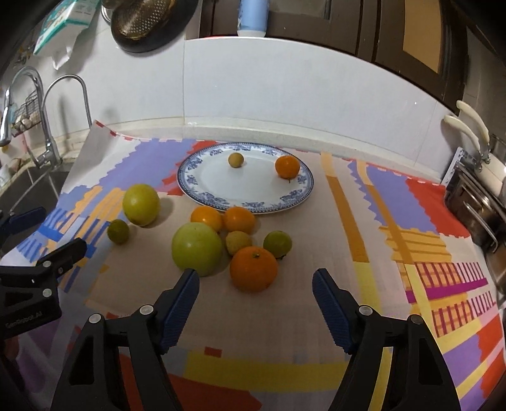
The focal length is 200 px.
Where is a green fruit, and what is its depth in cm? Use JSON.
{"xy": [197, 247], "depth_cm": 15.6}
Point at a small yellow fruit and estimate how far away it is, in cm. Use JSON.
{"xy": [236, 159], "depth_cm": 32.0}
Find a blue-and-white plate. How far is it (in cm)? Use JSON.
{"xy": [253, 186], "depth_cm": 29.0}
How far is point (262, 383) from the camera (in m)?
0.108
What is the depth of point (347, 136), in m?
0.371
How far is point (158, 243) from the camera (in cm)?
19.8
